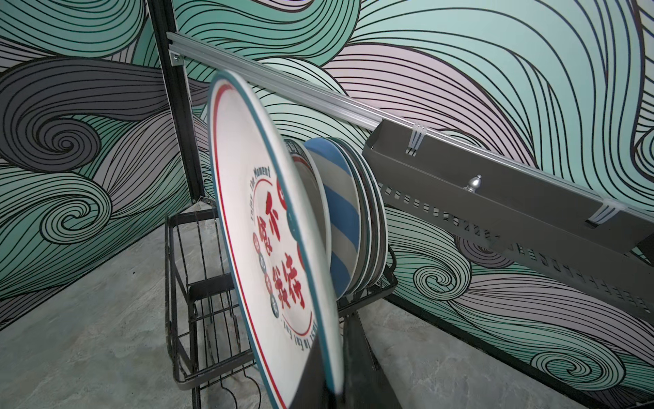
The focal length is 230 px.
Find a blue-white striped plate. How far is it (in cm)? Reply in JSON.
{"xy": [339, 183], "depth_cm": 24.9}
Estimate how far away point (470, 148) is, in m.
0.360
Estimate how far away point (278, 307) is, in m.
0.177
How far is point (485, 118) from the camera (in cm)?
35.7
